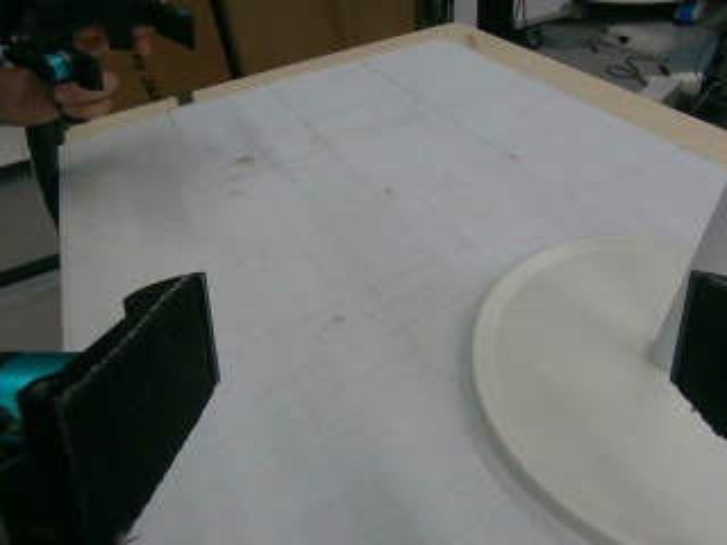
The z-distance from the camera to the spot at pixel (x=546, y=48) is 7.6 ft.
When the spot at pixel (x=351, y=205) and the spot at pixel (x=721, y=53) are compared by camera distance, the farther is the spot at pixel (x=721, y=53).
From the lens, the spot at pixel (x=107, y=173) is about 1.6 ft away.
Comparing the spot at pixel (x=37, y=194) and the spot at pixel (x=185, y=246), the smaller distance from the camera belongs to the spot at pixel (x=185, y=246).
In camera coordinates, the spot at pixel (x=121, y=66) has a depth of 5.8 ft.
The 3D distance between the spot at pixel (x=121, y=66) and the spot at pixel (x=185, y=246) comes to 5.6 ft.
